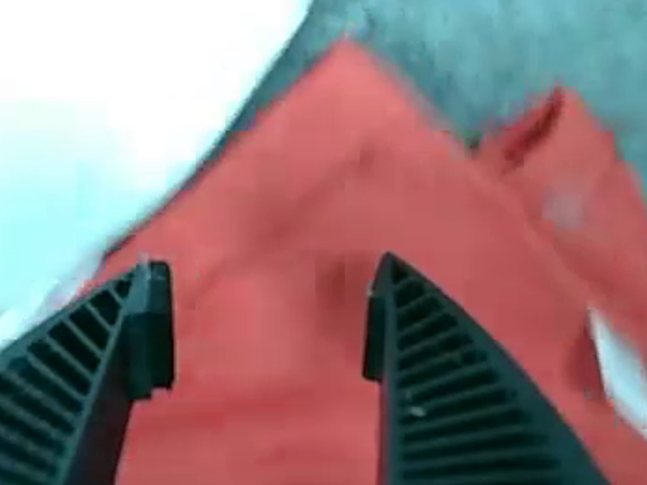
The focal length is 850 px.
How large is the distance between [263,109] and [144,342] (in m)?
0.053

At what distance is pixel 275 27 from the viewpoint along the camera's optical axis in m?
0.145

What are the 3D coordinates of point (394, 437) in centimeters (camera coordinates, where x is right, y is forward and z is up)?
(0.7, 9.5, -2.0)

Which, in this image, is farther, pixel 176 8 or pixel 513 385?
pixel 176 8

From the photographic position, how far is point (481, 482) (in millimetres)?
89

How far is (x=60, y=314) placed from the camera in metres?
0.114

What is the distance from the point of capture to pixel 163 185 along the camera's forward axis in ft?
0.498

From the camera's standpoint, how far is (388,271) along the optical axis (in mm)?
126

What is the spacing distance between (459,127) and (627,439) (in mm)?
68

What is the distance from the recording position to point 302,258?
0.160 meters

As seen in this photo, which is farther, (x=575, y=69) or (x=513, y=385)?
(x=575, y=69)

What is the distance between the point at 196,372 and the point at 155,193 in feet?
0.123

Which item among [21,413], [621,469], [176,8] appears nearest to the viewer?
[21,413]

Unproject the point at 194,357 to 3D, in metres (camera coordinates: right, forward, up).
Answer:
(-0.025, 0.165, -0.022)

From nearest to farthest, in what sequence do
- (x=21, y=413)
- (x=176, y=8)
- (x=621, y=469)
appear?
(x=21, y=413), (x=176, y=8), (x=621, y=469)

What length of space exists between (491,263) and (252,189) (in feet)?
0.150

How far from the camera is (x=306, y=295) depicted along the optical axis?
0.530ft

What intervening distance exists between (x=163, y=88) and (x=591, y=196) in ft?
0.266

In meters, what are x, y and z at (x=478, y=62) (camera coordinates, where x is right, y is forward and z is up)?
(0.028, 0.159, 0.033)

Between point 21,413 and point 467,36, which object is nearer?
point 21,413

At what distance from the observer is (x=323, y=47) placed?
0.154 metres

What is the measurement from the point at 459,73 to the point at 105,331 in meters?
0.083

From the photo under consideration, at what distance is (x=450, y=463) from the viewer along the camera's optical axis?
0.091 meters
